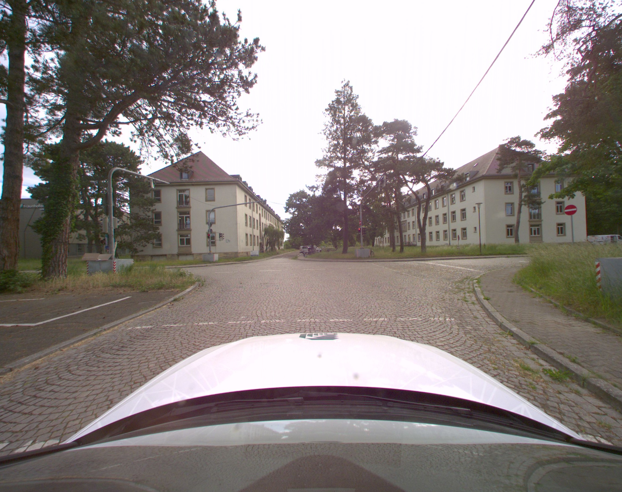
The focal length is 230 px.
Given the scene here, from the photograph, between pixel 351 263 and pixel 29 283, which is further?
pixel 351 263

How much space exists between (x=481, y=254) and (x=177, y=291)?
27179 mm

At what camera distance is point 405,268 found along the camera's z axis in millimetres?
14762

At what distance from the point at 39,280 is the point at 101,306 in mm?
6298

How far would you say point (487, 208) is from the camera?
3769cm

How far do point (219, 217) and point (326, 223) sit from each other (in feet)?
58.9

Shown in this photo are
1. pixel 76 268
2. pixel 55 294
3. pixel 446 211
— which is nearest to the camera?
pixel 55 294

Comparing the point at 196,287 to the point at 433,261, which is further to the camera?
the point at 433,261

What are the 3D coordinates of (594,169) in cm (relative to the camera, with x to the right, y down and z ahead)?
(868, -231, 723)

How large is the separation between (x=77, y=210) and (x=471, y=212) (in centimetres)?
4927

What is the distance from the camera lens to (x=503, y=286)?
7893 mm

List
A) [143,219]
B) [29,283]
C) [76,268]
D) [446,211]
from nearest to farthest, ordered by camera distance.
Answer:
[29,283] → [76,268] → [143,219] → [446,211]

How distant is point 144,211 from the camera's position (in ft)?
119

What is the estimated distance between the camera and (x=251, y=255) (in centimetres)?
3663

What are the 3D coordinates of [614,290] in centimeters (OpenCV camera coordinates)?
(534, 81, 416)

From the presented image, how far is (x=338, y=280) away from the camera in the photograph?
406 inches

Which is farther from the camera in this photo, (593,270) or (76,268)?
(76,268)

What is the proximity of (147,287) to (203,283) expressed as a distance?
7.00ft

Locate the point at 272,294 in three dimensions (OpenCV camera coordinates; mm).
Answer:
(-1410, 1593, 7575)

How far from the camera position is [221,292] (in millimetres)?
8543

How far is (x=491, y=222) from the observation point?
37656 mm

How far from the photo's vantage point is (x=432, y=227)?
2147 inches

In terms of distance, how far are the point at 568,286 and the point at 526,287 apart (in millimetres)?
2463
